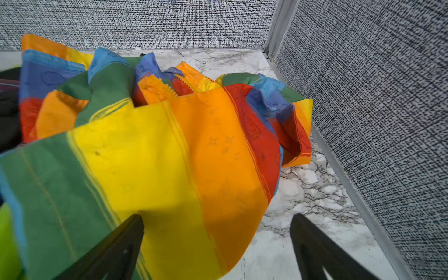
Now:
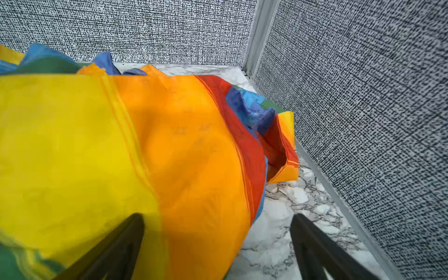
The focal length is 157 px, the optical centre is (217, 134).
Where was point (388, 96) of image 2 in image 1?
[409, 89]
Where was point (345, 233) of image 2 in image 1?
[347, 210]
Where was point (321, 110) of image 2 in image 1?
[341, 98]
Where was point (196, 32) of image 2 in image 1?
[219, 15]
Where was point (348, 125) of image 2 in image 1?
[367, 115]
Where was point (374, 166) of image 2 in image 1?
[386, 154]
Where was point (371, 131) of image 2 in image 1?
[388, 122]
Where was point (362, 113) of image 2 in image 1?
[381, 104]
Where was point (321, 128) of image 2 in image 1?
[339, 116]
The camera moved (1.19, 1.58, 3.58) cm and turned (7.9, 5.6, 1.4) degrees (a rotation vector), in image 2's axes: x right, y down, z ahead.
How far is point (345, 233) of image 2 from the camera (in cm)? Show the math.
In image 1: (347, 210)
Lens distortion: small, but non-square pixels can throw off triangulation
Depth ≈ 18.8 cm
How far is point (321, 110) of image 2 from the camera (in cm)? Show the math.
In image 1: (341, 98)
Lens distortion: small
Without the rotation = (341, 98) rotated by (-7.9, -5.6, -1.4) degrees = (315, 119)
Shift in y = 119 - 110 = 9 px, too small to triangulate
Depth ≈ 29.5 cm
